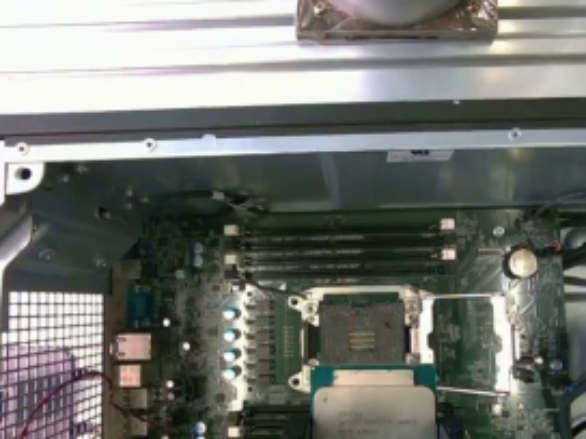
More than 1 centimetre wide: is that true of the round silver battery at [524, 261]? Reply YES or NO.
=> YES.
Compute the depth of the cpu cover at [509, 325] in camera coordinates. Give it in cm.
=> 30.3
